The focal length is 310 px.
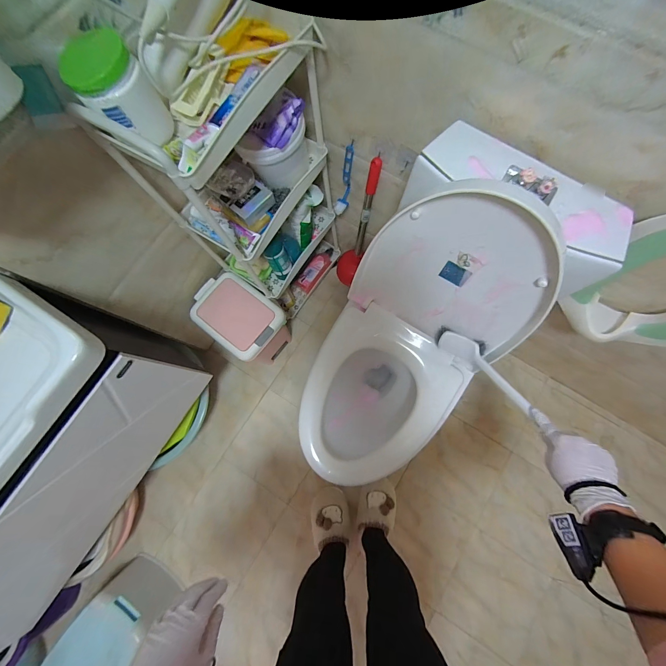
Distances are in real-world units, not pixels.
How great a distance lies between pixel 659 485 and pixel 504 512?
0.618m

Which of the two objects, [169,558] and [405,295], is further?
[169,558]

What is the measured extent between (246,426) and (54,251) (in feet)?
2.715

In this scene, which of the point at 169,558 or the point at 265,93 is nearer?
the point at 265,93

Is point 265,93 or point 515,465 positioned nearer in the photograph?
point 265,93

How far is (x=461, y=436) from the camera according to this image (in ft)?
3.841

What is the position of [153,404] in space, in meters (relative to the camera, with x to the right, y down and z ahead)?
(-0.414, 0.164, 0.708)

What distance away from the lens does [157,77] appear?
459 mm

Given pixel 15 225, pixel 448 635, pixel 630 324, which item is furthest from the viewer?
pixel 448 635

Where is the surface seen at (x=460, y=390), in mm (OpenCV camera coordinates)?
(328, 149, 790)

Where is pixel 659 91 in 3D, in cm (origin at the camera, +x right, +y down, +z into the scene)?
(40.2, -29.7, 37.7)

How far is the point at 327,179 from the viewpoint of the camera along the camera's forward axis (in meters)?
0.882

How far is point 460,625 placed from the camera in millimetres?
1007

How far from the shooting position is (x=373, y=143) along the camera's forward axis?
705 mm

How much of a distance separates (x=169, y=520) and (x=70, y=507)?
0.548m

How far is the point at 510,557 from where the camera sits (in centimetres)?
107.3

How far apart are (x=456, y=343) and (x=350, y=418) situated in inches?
15.20

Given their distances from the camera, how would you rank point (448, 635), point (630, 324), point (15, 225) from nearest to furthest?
1. point (15, 225)
2. point (630, 324)
3. point (448, 635)

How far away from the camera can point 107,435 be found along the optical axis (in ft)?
2.053

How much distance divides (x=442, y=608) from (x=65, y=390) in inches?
49.50

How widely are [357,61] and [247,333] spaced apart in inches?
26.77

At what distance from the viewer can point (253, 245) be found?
713 mm

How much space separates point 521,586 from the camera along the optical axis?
1.050 m
